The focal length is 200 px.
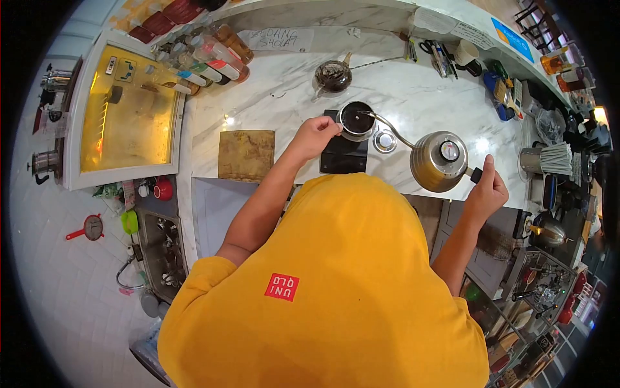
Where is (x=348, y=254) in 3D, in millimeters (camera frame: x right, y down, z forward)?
(38, 59, 212)

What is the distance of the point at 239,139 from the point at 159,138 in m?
0.303

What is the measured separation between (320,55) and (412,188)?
1.677 ft

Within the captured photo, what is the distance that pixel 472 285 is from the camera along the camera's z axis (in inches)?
31.23

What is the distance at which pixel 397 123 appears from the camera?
1.692 ft

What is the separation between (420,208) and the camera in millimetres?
1264

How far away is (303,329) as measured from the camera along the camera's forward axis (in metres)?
0.140

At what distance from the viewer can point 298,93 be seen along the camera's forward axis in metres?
0.547

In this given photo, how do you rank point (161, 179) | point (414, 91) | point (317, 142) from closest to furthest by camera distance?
point (317, 142), point (414, 91), point (161, 179)

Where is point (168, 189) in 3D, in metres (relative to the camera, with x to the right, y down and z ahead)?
(-0.594, -0.048, 0.651)

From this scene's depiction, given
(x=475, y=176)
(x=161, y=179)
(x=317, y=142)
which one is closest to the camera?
(x=475, y=176)

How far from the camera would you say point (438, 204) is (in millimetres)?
1311

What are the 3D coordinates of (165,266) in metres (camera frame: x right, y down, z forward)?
(-0.910, 0.399, 0.915)

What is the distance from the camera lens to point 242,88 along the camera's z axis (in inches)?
22.16

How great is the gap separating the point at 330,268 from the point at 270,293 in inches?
2.59

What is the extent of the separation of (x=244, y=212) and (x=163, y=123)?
19.83 inches

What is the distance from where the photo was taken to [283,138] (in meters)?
0.577

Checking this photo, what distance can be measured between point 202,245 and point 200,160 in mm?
368

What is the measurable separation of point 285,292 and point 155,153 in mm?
669

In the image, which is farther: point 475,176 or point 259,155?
point 259,155

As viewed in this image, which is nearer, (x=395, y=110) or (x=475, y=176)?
(x=475, y=176)

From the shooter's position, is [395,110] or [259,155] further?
[259,155]

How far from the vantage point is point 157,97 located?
18.56 inches
